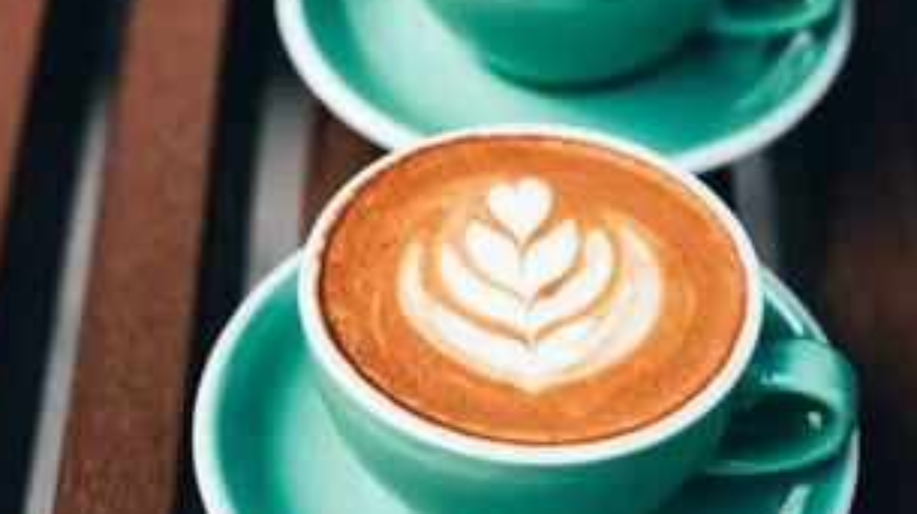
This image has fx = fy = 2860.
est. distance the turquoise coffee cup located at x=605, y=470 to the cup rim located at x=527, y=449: 0.017 m
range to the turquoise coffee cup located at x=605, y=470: 0.579 m
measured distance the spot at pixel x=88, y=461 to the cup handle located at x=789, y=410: 0.158 m
